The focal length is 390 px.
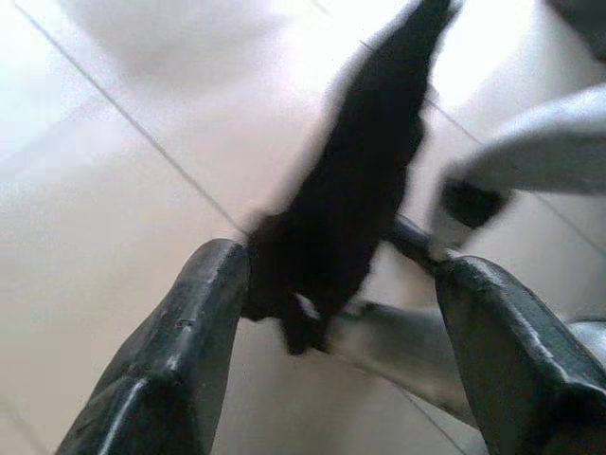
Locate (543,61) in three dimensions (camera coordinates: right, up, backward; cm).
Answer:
(57.3, 39.3, -91.9)

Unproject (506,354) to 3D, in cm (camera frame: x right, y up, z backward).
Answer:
(3.6, -2.3, -6.9)

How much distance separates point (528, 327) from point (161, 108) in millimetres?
816

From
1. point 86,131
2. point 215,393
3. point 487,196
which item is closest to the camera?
point 215,393

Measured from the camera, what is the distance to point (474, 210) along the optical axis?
0.475m

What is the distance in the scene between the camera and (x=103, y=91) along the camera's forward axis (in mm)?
773

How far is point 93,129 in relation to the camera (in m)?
0.746

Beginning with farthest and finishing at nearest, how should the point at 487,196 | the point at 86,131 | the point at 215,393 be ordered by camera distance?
the point at 86,131
the point at 487,196
the point at 215,393

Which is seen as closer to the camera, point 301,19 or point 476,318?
point 476,318

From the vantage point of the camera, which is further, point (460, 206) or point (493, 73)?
point (493, 73)

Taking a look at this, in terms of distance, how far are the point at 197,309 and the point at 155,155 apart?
739mm

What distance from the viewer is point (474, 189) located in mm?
453

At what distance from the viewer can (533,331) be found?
0.066 m

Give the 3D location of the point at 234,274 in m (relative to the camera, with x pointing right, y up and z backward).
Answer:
(-0.015, -0.011, -0.085)

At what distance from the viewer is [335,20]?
2.823 ft

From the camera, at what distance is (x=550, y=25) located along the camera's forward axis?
94.2 centimetres

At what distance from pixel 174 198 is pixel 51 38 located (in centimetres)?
43.6

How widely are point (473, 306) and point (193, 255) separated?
65 millimetres

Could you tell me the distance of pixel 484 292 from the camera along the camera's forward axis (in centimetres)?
8.0

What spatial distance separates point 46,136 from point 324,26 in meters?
0.609

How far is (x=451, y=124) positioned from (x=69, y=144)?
78.8cm

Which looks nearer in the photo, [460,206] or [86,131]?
[460,206]

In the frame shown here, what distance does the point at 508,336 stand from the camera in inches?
2.67
